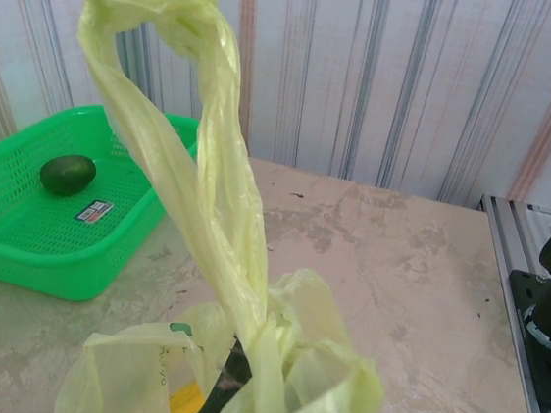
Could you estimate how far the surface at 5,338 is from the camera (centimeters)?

37.5 cm

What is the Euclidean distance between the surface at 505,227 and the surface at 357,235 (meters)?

0.252 m

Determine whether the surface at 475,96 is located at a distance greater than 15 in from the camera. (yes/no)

yes

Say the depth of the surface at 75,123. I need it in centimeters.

63.3 cm

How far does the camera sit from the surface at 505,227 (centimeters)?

62.4 cm

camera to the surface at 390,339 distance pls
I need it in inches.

16.6 in

